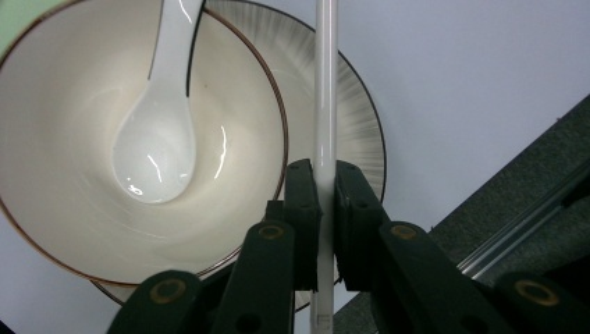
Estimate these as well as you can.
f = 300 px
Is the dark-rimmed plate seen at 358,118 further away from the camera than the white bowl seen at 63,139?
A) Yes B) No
A)
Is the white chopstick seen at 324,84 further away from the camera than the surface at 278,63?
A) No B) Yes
A)
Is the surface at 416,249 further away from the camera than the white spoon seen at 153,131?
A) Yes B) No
B)
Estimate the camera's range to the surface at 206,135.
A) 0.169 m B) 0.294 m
A)
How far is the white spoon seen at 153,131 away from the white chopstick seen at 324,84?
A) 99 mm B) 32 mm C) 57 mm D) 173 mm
A)
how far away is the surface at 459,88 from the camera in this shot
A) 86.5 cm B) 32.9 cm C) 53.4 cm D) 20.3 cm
D)
